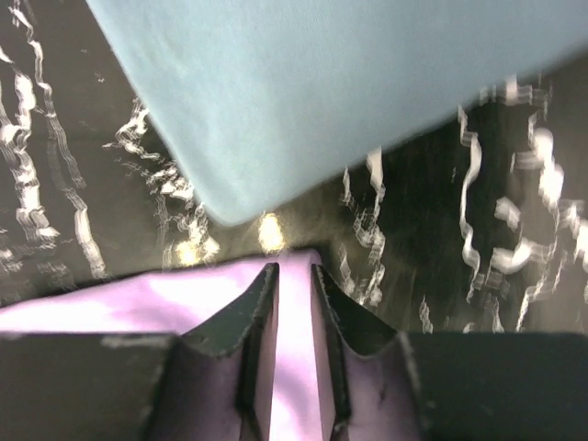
camera range to the purple cloth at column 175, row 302 (mm): 230
the purple cloth left-right relation to gripper: left
